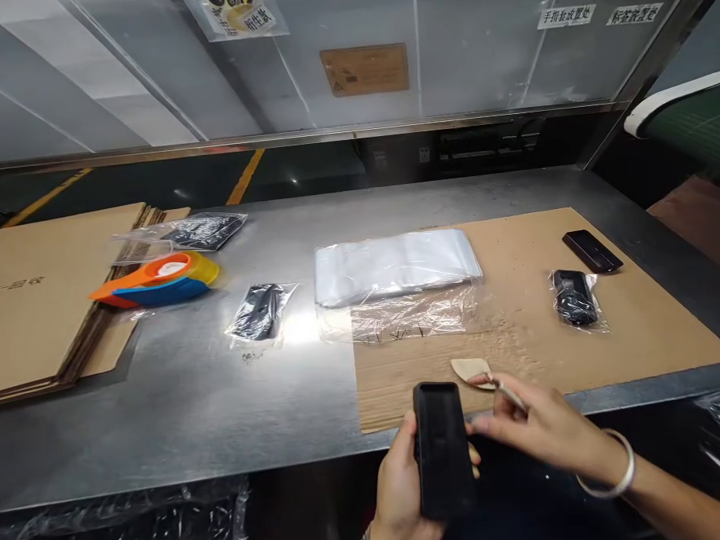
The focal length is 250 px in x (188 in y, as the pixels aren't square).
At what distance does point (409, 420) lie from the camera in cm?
24.4

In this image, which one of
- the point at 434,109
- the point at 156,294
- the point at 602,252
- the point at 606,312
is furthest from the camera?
the point at 156,294

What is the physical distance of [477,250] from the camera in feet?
1.53

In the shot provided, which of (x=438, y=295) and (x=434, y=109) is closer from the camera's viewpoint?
(x=438, y=295)

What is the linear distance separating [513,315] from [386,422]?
274mm

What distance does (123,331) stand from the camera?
22.51 inches

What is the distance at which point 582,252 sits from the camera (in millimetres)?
392

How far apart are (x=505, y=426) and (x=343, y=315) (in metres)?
0.31

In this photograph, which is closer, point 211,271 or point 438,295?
point 438,295

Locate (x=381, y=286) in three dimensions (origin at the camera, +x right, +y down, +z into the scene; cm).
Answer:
(4.0, 3.8, 44.4)

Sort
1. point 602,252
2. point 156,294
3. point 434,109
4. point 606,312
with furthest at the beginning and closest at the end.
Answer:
point 156,294, point 434,109, point 602,252, point 606,312

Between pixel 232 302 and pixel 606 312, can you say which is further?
pixel 232 302

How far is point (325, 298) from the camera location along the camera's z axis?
473mm

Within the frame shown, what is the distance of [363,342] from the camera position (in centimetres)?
41.0

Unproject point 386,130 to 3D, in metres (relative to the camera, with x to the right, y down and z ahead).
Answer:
(0.060, -0.401, 0.538)

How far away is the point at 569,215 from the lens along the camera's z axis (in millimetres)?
470

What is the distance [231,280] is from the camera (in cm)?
59.1

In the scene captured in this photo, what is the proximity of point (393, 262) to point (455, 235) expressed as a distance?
0.15 meters

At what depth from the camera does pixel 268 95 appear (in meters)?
0.52

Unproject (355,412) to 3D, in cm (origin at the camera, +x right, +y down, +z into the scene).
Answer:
(-0.3, 25.8, 35.3)

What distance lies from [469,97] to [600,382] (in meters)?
0.70

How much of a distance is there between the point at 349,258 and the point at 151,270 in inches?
14.91

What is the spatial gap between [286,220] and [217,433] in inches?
21.43
